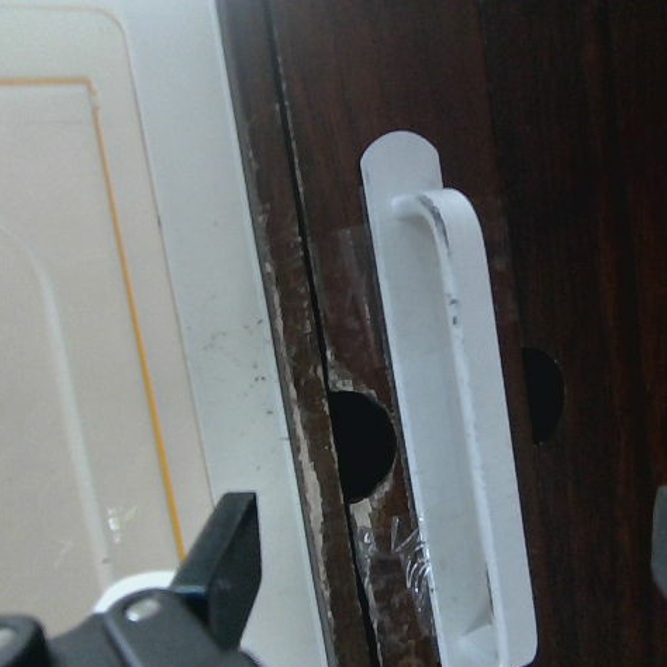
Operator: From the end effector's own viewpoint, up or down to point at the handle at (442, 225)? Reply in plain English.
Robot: Up from the camera's view.
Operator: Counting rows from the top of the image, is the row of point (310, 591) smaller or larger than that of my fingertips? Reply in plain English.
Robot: The row number is larger for point (310, 591).
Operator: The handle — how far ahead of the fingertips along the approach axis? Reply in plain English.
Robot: Approximately 4.9 cm.
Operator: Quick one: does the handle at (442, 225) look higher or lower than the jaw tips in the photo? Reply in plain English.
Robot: In the photo, the handle at (442, 225) appears higher than the jaw tips.
